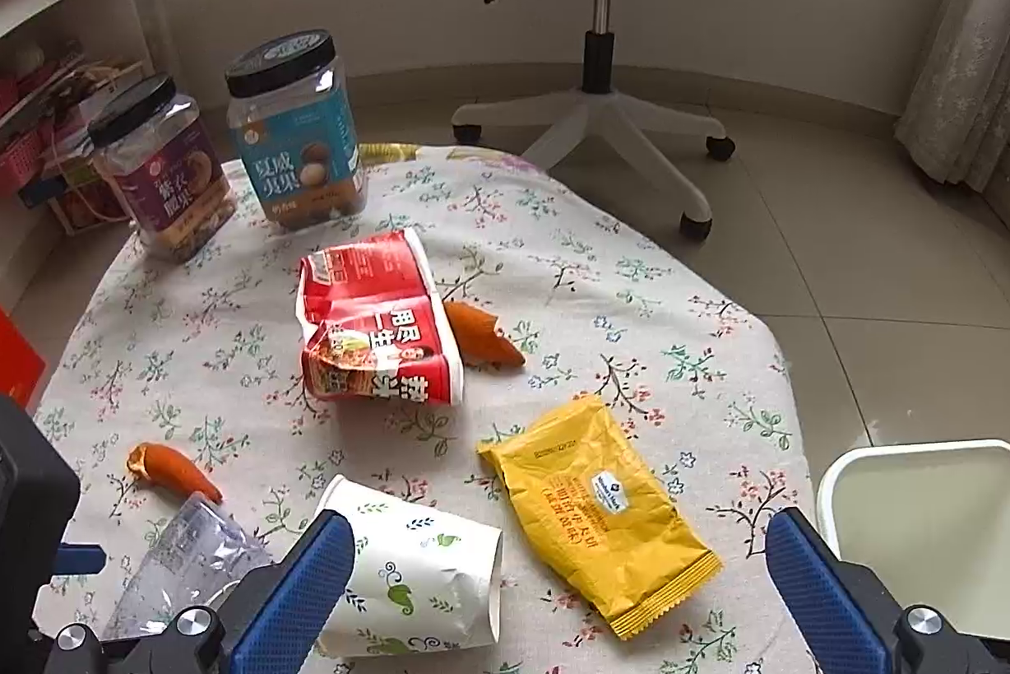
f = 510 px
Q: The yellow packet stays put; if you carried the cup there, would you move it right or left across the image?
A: Right.
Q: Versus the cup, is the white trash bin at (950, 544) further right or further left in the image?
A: Right.
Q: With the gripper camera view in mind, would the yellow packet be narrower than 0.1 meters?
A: Yes.
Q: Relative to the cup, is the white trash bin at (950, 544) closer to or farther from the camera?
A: Farther.
